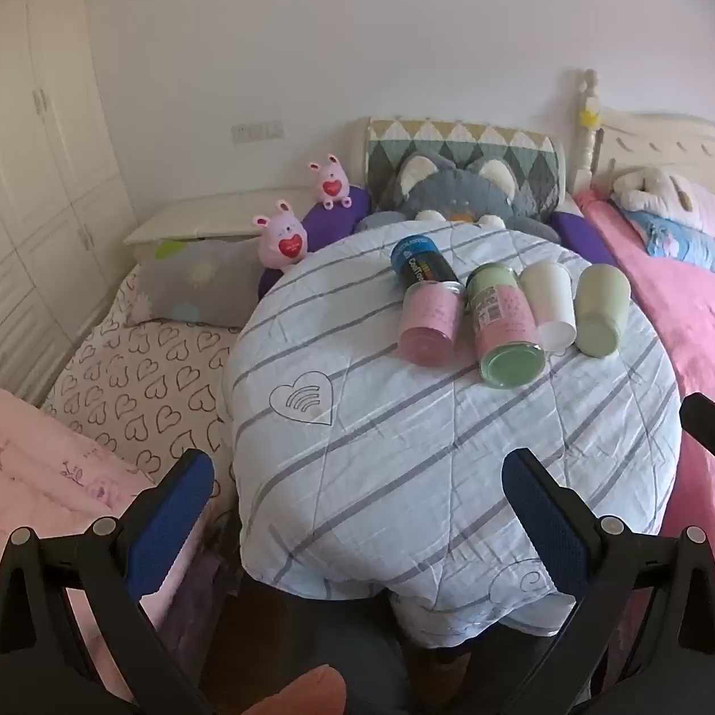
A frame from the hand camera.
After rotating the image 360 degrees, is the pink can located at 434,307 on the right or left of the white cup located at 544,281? left
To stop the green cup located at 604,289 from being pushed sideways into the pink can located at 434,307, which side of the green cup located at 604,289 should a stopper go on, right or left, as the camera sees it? left
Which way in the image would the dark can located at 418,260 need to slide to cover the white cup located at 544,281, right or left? right
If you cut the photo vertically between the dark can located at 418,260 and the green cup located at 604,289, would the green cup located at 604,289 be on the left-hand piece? no
